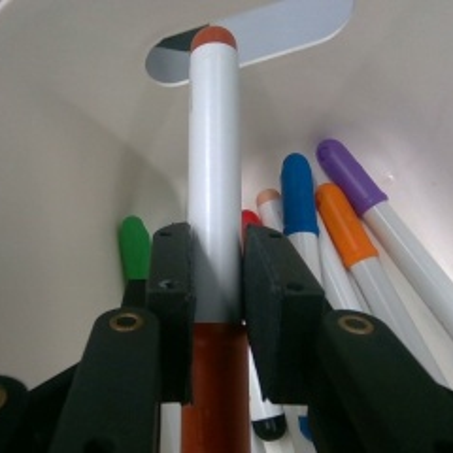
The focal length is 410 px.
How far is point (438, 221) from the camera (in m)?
0.208
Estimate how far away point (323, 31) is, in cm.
17.1
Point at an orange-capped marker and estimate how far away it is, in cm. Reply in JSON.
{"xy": [357, 251], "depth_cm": 20.0}
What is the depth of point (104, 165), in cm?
18.7
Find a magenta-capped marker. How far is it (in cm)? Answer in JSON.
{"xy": [340, 165], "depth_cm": 21.7}
